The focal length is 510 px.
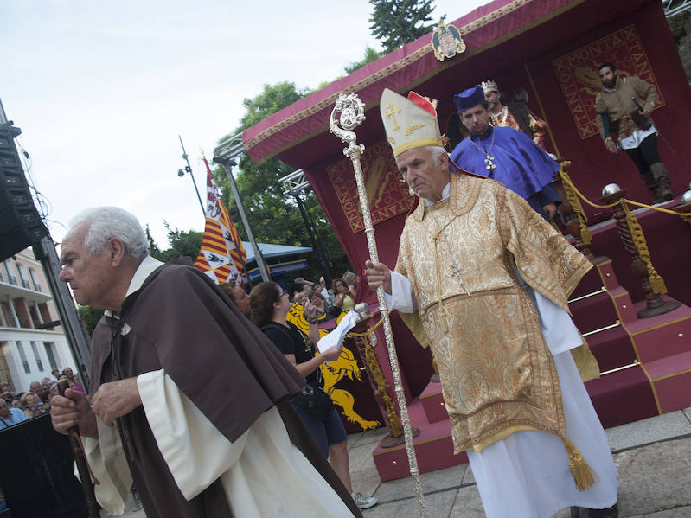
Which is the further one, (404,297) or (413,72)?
(413,72)

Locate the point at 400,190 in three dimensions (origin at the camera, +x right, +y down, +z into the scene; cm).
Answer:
(87, -108, 798)

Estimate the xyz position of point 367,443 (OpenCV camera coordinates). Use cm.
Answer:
(26, 213, 586)

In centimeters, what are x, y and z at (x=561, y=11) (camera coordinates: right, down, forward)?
(254, -290, 591)

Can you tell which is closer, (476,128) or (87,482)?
(87,482)

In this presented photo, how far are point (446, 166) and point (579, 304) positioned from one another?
2.34 m

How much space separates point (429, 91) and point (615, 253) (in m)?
3.64

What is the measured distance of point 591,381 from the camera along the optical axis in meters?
3.94

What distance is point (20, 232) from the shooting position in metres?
6.64

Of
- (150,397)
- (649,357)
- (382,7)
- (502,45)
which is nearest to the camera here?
(150,397)

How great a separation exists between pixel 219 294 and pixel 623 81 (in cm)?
615

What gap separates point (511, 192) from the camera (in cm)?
267

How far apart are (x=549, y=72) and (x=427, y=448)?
5534 millimetres

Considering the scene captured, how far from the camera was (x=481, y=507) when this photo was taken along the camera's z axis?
333 cm

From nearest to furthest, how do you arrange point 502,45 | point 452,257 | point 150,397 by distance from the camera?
point 150,397
point 452,257
point 502,45

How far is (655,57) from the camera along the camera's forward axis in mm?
6648

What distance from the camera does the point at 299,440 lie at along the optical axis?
2069mm

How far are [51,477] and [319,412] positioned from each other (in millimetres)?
2423

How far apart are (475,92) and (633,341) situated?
7.57 feet

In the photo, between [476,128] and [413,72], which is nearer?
[476,128]

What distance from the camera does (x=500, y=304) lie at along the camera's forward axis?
2.56 meters

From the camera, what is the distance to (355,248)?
8.50 m

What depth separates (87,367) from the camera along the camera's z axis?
22.1 ft
